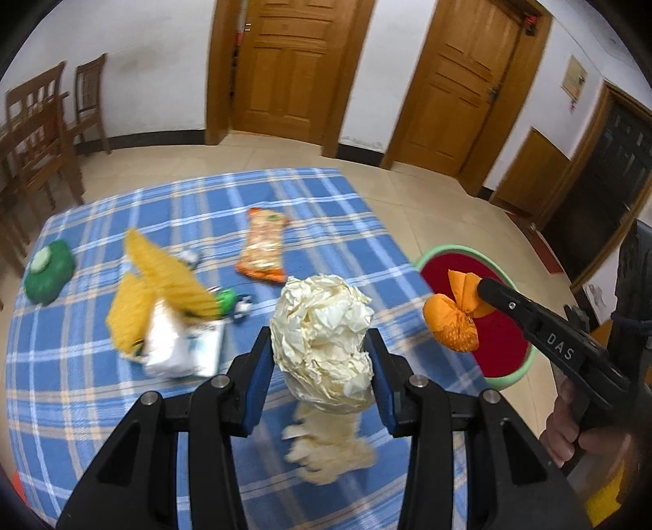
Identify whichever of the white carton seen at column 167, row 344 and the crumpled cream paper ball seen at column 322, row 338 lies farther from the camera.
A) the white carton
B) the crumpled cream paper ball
A
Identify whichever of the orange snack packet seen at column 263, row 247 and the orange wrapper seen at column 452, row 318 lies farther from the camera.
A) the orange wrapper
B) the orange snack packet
B
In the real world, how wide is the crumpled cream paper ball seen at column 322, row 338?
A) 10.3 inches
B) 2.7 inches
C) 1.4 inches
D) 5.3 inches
C
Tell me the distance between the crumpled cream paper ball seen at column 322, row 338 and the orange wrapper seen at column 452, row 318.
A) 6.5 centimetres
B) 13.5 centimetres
B
